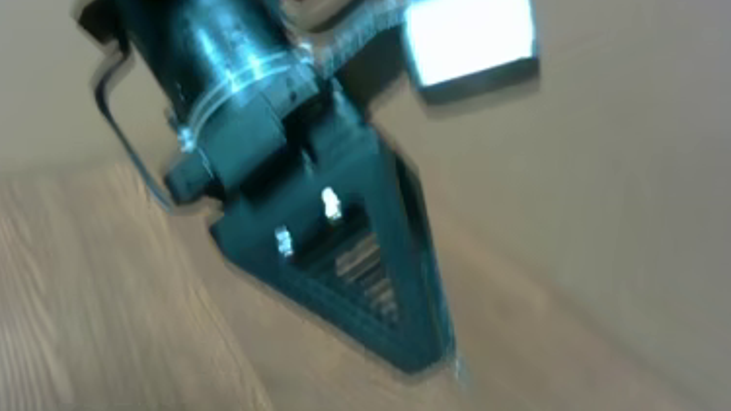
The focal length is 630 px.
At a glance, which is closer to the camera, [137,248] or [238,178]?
[238,178]

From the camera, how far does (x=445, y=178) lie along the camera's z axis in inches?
36.59

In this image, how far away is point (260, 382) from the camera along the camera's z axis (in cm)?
57.6

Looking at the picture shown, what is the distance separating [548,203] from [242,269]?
61.3 cm

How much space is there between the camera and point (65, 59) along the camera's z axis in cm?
82.2

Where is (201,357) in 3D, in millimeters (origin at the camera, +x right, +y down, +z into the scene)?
(-159, 147, 593)

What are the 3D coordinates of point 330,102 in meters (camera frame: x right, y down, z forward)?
(-0.012, -0.034, 0.210)

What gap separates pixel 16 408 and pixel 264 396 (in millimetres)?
217

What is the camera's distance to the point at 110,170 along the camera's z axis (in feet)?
2.923

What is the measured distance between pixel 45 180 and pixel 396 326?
2.556ft

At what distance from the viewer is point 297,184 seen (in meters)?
0.209

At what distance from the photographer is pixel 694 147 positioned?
0.615 meters

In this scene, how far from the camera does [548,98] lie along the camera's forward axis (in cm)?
75.6

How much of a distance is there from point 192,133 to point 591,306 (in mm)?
609

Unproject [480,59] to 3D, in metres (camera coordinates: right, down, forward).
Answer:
(0.037, -0.048, 0.217)

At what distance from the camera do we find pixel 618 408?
61.3 cm

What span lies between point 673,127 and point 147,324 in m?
0.546

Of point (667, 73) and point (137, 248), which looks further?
point (137, 248)

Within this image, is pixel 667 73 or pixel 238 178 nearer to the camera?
pixel 238 178

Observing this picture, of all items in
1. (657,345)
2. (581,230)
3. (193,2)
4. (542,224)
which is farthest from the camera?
(542,224)

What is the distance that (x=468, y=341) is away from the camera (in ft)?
2.190

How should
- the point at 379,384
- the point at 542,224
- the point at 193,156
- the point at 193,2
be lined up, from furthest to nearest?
the point at 542,224 > the point at 379,384 > the point at 193,2 > the point at 193,156

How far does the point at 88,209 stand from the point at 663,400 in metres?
0.692
